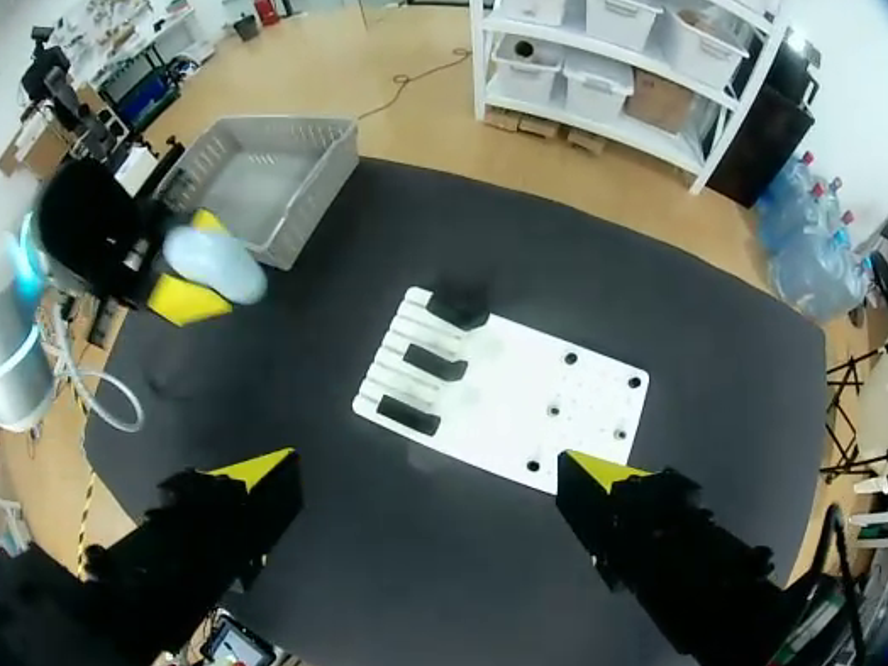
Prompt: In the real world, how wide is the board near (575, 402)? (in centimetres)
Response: 15.9 centimetres

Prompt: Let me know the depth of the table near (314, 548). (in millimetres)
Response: About 322 millimetres.

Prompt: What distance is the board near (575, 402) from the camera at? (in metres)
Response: Somewhere near 0.354 metres.

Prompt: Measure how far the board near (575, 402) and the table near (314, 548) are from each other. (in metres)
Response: Just about 0.325 metres.

